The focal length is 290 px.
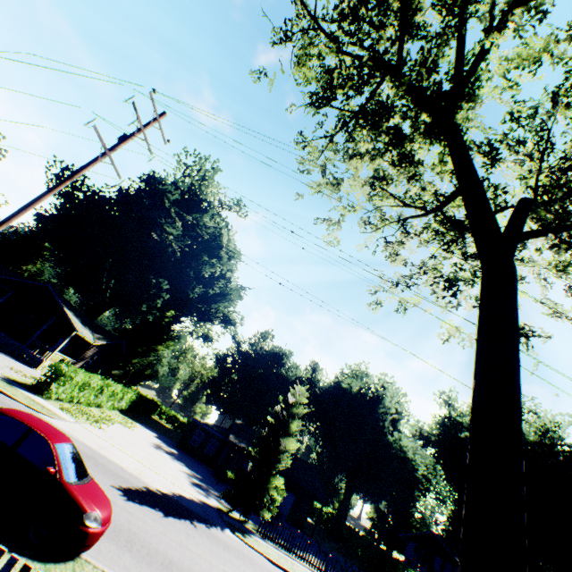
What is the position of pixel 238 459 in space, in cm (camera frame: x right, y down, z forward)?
(-489, 1778, 2925)

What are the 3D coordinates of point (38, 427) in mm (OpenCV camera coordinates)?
(-6086, 3488, 7043)

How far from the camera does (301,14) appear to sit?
1210 cm

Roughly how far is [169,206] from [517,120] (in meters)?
34.4

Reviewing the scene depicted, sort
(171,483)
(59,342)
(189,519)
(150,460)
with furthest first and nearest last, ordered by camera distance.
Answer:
(59,342) > (150,460) > (171,483) > (189,519)

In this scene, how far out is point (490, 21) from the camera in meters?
6.25

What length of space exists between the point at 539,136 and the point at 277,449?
2065 centimetres

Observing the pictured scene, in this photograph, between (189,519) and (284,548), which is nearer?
(189,519)

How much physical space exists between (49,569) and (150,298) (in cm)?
3571

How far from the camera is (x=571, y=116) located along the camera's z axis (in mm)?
7977

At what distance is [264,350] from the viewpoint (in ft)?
182

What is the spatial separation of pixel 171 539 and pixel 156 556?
1804 millimetres

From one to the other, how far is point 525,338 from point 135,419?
3829cm

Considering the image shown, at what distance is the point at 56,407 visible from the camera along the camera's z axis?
18078 mm

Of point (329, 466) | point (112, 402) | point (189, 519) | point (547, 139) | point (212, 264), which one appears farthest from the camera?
point (329, 466)

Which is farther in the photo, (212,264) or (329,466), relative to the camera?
(329,466)

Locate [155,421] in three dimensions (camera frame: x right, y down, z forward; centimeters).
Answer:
(-2082, 2153, 4547)

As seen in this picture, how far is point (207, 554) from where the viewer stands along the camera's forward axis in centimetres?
1065

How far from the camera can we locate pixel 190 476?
71.8ft

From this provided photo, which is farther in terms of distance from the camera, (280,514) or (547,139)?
(280,514)

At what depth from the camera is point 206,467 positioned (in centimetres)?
3070

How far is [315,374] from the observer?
47.8m

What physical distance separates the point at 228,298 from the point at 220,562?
136 ft
